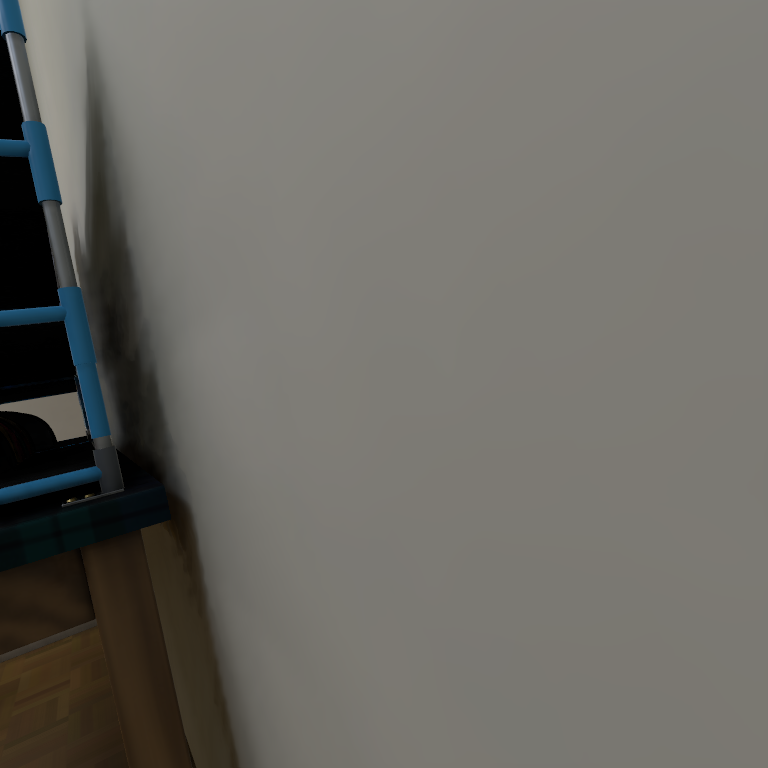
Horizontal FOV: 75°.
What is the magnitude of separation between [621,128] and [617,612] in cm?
7.9

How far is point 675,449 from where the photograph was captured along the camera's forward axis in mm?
74

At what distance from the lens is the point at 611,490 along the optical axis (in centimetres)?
8.4

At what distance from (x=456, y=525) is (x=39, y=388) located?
1.364 m

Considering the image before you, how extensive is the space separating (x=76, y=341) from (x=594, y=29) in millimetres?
500

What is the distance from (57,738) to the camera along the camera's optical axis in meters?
1.337

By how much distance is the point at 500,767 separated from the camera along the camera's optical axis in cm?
12.7

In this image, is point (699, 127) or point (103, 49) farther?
point (103, 49)

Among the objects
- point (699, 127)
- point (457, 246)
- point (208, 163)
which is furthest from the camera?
point (208, 163)

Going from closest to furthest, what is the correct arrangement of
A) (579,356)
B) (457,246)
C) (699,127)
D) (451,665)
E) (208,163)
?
(699,127)
(579,356)
(457,246)
(451,665)
(208,163)

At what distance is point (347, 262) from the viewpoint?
0.475ft

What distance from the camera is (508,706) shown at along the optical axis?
0.119 m

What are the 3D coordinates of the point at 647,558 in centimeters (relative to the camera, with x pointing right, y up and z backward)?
(4.3, -2.8, -8.1)

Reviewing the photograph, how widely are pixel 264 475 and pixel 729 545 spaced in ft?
0.709

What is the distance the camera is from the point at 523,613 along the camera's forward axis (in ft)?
0.357

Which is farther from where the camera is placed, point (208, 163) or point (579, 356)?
point (208, 163)

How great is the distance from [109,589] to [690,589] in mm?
507

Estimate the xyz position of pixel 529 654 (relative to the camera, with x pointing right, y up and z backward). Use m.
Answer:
(0.032, -0.060, -0.110)

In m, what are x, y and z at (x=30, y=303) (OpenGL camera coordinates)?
(-0.705, 0.161, -0.992)

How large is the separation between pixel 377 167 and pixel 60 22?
804 mm

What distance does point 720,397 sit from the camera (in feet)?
0.221

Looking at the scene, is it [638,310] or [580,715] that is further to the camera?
[580,715]

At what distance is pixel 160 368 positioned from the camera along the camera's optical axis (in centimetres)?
48.2
